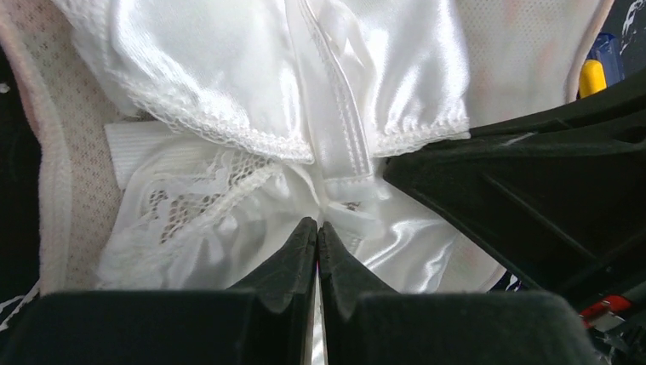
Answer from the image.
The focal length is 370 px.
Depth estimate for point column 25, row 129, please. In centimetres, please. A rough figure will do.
12

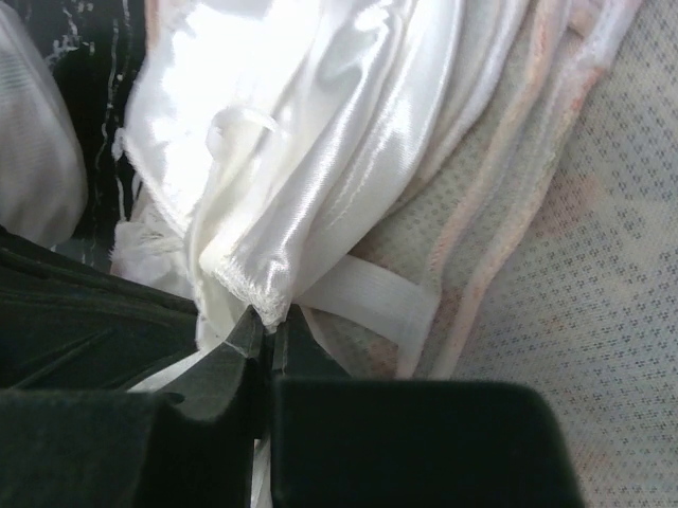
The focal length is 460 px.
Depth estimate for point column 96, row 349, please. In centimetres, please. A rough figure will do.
15

